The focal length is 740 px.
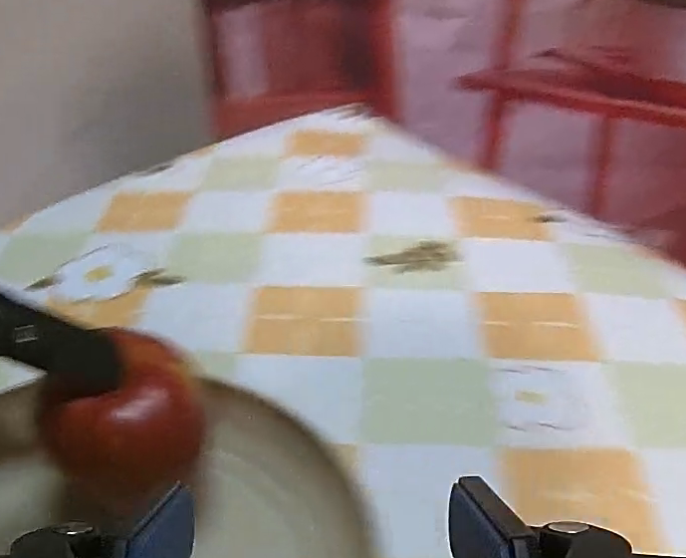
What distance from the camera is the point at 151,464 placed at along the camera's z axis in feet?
0.74

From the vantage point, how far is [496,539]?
4.12 inches

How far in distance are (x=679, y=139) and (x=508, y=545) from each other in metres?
0.79

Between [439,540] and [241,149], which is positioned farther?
[241,149]

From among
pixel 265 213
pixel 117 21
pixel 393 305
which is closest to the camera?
pixel 393 305

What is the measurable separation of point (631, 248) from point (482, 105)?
0.42 metres

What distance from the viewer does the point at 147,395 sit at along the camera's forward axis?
9.07 inches

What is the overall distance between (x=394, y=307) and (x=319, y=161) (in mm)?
184

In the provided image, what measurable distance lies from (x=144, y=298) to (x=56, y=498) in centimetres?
14.2

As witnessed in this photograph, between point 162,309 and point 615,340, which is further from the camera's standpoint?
point 162,309

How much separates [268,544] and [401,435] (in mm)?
76

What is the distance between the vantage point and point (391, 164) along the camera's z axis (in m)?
0.51

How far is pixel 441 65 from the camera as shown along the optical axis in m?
0.77

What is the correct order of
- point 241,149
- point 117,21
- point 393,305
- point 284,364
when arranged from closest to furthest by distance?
point 284,364
point 393,305
point 241,149
point 117,21

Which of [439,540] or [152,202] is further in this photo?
[152,202]

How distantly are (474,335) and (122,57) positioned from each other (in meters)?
0.94

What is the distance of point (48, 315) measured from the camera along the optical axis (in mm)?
209

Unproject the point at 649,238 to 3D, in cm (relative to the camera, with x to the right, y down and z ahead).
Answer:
(37.2, -5.2, 85.0)

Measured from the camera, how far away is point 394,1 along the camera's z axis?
73.2cm

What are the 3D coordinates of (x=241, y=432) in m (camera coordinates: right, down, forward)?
(-0.037, 0.056, 0.268)

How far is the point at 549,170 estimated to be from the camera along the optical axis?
826 mm

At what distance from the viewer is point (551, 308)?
0.36m

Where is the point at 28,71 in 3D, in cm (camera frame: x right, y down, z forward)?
(-51.9, -35.1, 112.7)
